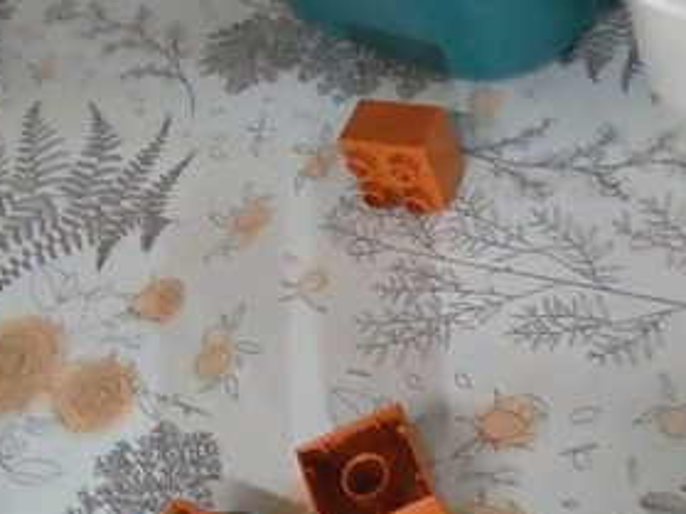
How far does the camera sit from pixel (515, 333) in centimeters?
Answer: 29.2 centimeters
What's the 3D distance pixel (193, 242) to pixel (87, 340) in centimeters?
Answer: 5.1 centimeters
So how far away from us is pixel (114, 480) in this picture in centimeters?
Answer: 31.0 centimeters
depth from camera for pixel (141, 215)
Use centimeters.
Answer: 38.1 centimeters
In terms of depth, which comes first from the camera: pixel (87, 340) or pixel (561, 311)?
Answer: pixel (561, 311)
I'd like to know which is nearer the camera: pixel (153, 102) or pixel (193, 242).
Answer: pixel (193, 242)
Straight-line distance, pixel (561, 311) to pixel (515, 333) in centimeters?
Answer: 1.6 centimeters
